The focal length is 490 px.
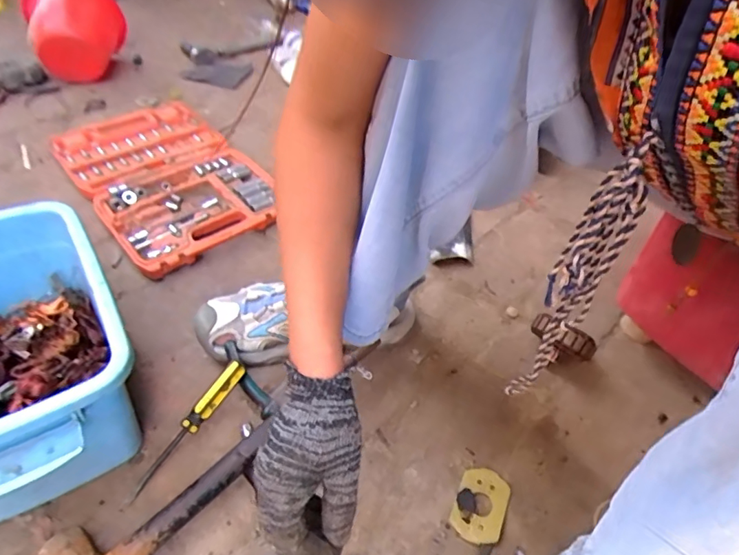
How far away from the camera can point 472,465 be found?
53.3 centimetres

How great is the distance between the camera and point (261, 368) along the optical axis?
573mm

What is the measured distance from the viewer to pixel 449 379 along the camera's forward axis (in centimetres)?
61.2

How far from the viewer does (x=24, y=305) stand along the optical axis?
56.6cm

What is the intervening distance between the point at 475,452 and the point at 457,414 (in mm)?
48

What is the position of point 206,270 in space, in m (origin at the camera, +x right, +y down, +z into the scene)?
(-0.231, -0.009, 0.697)

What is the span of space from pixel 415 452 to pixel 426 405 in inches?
2.30

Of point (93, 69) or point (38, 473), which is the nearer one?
point (38, 473)

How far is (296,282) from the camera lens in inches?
15.35

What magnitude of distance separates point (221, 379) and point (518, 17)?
0.423 m

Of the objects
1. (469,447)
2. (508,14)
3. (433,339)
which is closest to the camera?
(508,14)

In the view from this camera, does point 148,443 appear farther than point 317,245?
Yes

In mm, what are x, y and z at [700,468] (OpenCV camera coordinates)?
(158, 91, 235)

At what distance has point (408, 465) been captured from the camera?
1.725 ft

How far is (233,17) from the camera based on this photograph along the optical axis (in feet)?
4.996

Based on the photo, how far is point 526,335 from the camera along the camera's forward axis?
0.662 m

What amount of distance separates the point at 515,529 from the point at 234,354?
348 millimetres

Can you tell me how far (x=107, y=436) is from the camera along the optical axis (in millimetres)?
469

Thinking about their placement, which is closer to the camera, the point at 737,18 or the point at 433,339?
the point at 737,18

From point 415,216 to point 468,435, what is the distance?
0.292 m

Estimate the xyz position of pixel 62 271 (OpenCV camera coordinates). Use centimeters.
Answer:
(-35.7, -0.7, 57.0)

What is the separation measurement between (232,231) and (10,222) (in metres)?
0.267

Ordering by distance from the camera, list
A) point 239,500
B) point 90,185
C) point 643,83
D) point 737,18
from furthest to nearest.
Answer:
point 90,185 → point 239,500 → point 643,83 → point 737,18
